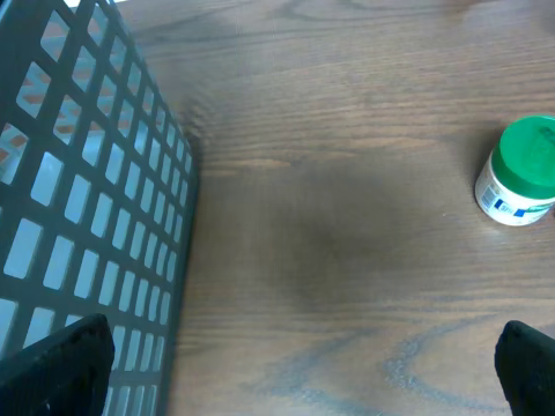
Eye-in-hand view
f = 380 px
distance camera to the spot at pixel column 161, row 37 - 22 in
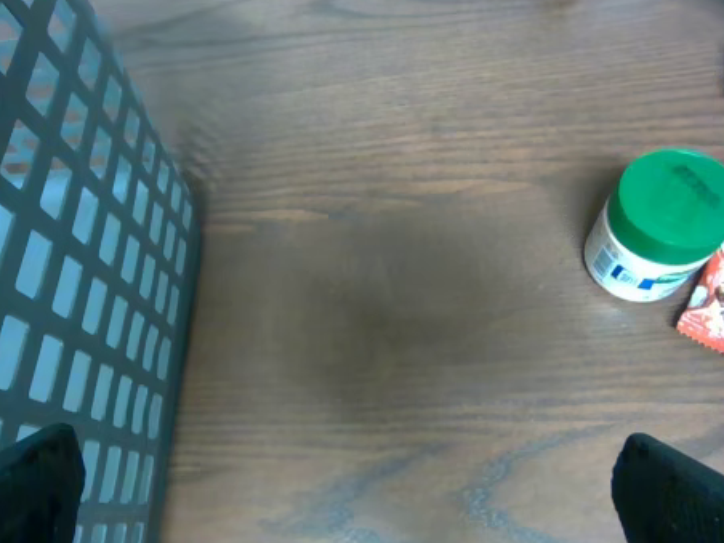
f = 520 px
distance camera to the spot at pixel column 678, row 76 - 17 in
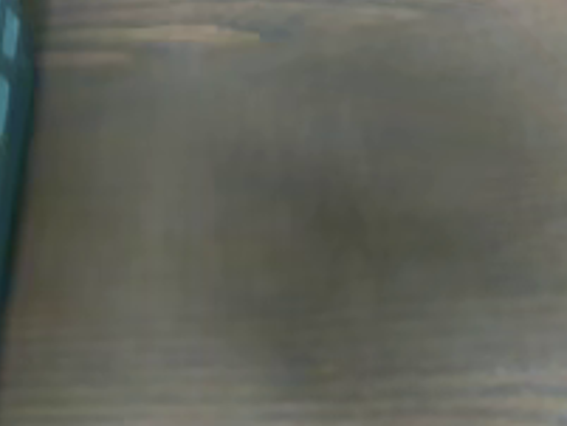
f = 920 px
distance camera to the spot at pixel column 43, row 263 - 15 in
